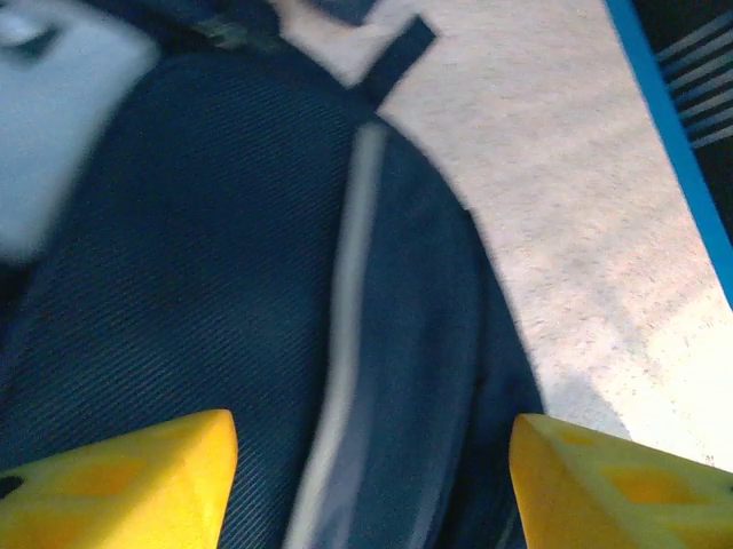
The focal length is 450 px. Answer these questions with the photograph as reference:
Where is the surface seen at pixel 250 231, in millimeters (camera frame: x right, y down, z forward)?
(-45, -16, 171)

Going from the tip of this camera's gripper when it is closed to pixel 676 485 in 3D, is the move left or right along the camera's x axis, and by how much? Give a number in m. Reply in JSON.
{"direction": "right", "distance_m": 0.044}

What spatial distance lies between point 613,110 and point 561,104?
0.080 meters

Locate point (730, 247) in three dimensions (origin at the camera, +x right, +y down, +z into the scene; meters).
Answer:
(0.427, -0.031, 0.517)

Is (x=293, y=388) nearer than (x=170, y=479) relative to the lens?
No

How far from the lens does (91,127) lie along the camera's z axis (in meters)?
0.160

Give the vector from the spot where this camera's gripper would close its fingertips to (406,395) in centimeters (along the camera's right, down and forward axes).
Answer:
(1.5, 1.7, 9.4)

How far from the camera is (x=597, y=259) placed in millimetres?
391

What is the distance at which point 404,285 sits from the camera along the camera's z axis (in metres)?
0.196

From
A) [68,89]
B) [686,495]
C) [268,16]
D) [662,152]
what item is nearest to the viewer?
[686,495]

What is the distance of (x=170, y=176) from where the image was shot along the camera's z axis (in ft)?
0.537

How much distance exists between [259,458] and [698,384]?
0.453 metres

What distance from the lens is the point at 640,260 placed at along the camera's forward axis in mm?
422

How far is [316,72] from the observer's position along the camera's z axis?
9.45 inches

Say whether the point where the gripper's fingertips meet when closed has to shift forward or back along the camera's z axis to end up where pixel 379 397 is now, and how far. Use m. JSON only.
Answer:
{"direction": "forward", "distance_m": 0.086}

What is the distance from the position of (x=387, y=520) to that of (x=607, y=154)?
39.9 centimetres

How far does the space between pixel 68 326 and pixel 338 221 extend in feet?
0.338

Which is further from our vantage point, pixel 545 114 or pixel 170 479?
pixel 545 114

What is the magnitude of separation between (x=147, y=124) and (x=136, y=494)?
0.147 metres

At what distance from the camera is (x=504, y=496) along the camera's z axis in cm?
21.7

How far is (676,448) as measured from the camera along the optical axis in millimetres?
394

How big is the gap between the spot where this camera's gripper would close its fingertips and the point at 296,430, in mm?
77

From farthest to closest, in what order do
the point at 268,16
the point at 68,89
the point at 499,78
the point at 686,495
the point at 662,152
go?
the point at 662,152
the point at 499,78
the point at 268,16
the point at 68,89
the point at 686,495

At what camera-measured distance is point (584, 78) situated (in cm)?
43.4

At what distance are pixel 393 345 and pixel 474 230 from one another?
9.0 cm

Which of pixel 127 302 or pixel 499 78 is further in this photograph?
pixel 499 78

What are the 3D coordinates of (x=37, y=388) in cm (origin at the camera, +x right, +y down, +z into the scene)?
(-9.7, 3.4, 13.0)
